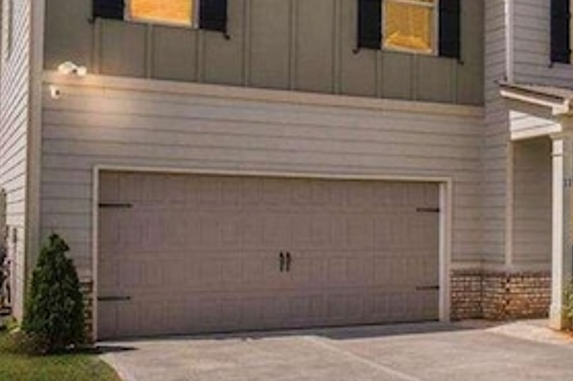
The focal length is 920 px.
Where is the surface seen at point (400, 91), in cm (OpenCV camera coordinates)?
(180, -156, 1442)

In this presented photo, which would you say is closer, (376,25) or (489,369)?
(489,369)

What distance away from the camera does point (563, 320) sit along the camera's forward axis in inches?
515

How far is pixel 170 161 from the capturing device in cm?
1303

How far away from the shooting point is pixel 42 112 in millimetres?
12335

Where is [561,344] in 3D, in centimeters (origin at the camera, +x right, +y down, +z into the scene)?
(369, 210, 1220)

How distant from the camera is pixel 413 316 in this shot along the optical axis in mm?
14642

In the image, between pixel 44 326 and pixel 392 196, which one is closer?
pixel 44 326

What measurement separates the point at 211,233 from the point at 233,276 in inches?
27.4

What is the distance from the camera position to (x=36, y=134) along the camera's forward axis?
12.3m

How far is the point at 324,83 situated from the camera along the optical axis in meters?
13.9

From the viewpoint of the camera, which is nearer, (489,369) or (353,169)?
(489,369)

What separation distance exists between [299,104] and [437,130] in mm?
2449

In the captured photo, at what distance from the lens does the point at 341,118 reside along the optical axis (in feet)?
45.9

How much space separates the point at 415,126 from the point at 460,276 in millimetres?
2560

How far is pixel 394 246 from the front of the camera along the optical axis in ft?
47.5

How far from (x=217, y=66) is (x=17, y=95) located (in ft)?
9.90

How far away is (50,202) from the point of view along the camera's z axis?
40.8 feet

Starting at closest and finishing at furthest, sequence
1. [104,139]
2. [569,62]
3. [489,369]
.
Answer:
[489,369] < [104,139] < [569,62]

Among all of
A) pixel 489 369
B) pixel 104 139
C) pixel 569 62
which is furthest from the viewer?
pixel 569 62

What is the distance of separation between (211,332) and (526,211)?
5.33 metres

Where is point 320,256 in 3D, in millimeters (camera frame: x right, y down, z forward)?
(525, 982, 14004)

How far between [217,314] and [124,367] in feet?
9.07
